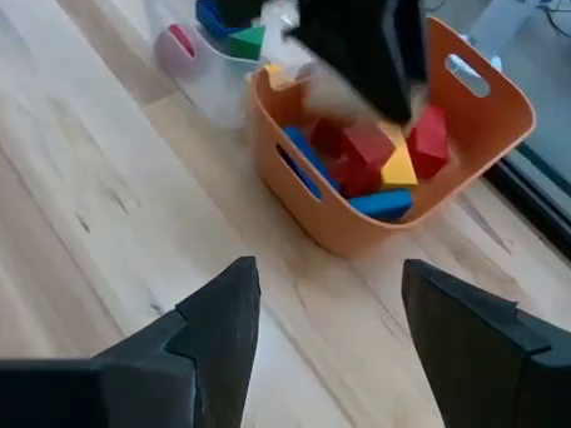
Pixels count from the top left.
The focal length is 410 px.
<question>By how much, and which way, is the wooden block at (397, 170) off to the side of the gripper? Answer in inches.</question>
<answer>right 2.5 inches</answer>
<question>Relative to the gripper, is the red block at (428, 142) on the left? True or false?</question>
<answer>false</answer>
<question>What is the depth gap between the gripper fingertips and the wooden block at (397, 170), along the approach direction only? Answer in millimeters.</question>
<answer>187 millimeters</answer>
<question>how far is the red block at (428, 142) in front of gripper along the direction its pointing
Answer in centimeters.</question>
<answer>23.4 centimeters</answer>
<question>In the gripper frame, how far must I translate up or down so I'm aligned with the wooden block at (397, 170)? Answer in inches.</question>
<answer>down 0.9 inches</answer>
